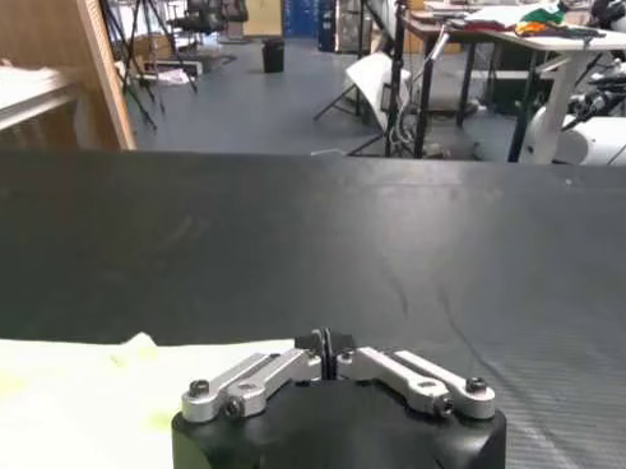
camera to pixel 109,284 distance pls
Roughly is fine.
=> roughly 30 cm
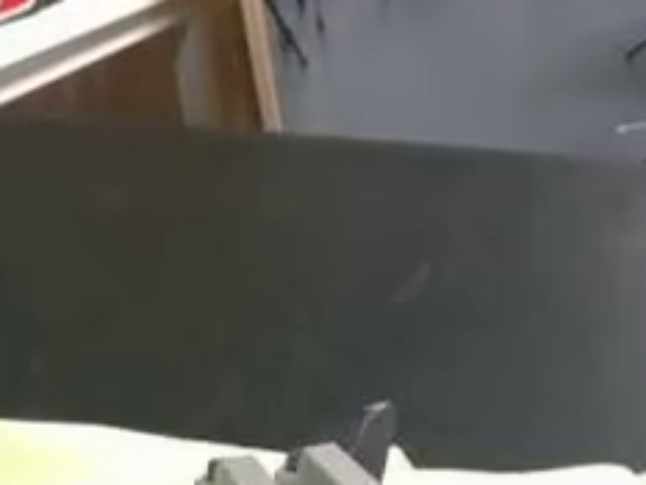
camera to pixel 214,267 distance pls
Roughly is fine.
=> roughly 52 cm
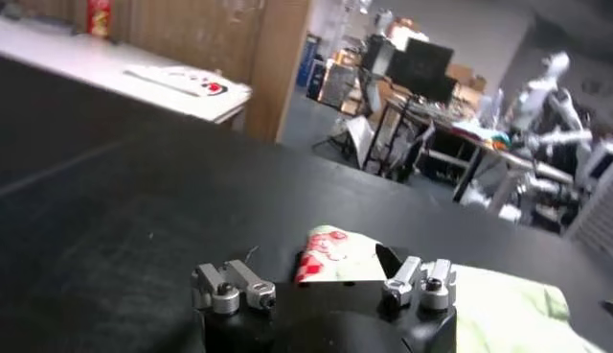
camera to pixel 57,49 distance pls
Roughly is fine.
=> roughly 77 cm
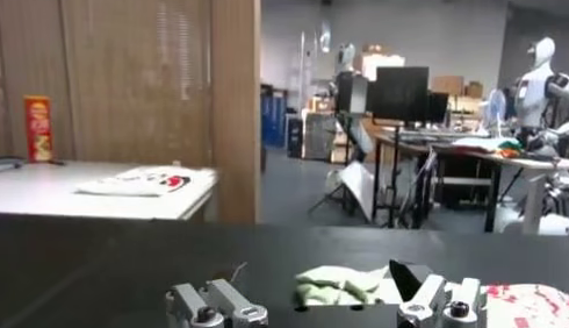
camera to pixel 286,214 distance pls
Roughly is fine.
=> roughly 343 cm
